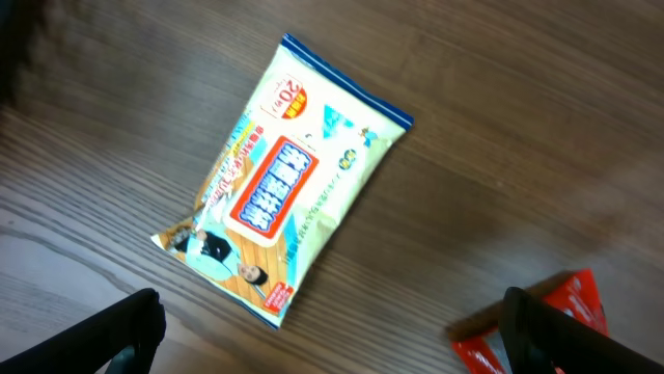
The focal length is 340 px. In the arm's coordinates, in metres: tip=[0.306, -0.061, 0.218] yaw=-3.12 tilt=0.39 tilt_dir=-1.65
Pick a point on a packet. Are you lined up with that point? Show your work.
Packet: pixel (314, 134)
Going straight down, the gripper lands at: (320, 210)
Offset right in the picture ≈ -0.005 m
Offset up in the picture ≈ 0.065 m
Picture right, in the arm's axes = (cos(yaw), sin(yaw)) = (cos(-3.12), sin(-3.12)) = (-1.000, -0.022)
Picture up, in the arm's axes = (-sin(yaw), cos(yaw)) = (0.022, -1.000)
Move = offset right · picture right + offset up · picture up = -0.005 · (-1.000, -0.022) + 0.065 · (0.022, -1.000) = (0.006, -0.065) m
Target = tip + move = (0.306, -0.061) + (0.006, -0.065) = (0.312, -0.126) m
Distance to move = √(0.006² + (-0.065)²) = 0.065 m
Lined up (within 0.02 m)? 0.065 ≥ 0.02, so no
